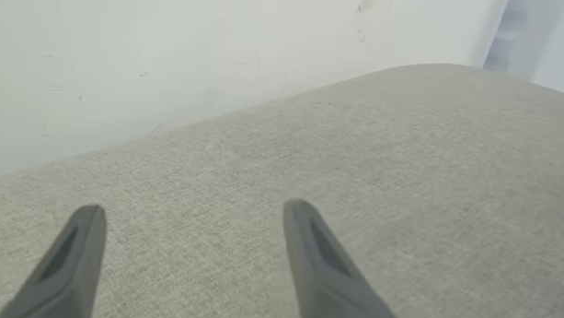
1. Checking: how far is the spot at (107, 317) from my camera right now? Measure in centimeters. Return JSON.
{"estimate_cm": 15.4}
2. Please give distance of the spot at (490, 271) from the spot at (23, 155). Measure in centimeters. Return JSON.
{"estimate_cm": 39.3}
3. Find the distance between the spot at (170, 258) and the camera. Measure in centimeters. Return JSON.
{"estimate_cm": 18.6}
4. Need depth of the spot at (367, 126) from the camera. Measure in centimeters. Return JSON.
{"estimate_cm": 33.7}
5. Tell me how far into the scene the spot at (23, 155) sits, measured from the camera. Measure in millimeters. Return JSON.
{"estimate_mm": 402}
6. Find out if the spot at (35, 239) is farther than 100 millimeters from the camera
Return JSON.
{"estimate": true}
